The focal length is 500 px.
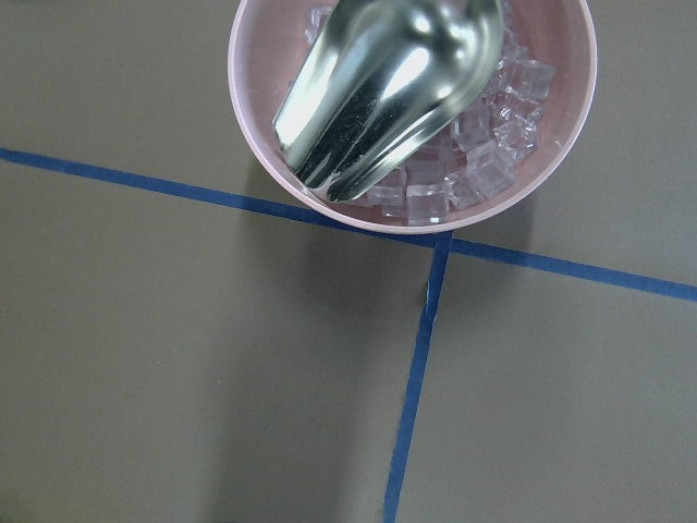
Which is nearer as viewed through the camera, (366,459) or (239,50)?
(239,50)

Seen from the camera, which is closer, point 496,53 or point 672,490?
point 496,53

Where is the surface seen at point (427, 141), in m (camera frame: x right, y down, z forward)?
(0.044, -0.068, 0.287)

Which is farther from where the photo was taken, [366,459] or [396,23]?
[366,459]

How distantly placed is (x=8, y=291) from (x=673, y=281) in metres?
0.475

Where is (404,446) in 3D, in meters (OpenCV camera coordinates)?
(0.037, 0.126, 0.340)

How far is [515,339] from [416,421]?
0.088 m

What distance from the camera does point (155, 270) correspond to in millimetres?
367

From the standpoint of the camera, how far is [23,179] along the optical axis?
383mm

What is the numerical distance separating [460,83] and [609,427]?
243 mm

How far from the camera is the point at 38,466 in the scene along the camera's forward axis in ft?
1.156

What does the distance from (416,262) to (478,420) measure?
115 mm

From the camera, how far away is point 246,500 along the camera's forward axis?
0.341 meters

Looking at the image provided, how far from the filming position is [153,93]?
385 millimetres

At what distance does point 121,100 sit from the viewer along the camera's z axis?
1.267 feet

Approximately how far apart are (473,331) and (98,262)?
0.275m

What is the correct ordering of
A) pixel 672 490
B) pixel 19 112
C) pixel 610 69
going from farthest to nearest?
pixel 19 112 > pixel 610 69 > pixel 672 490

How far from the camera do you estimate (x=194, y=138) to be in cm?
37.8

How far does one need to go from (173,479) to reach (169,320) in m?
0.109

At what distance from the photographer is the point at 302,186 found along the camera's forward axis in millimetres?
295

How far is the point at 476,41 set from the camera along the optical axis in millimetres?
277

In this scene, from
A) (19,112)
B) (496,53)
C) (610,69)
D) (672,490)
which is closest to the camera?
(496,53)

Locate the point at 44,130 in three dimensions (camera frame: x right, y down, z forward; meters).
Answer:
(-0.235, -0.100, 0.387)
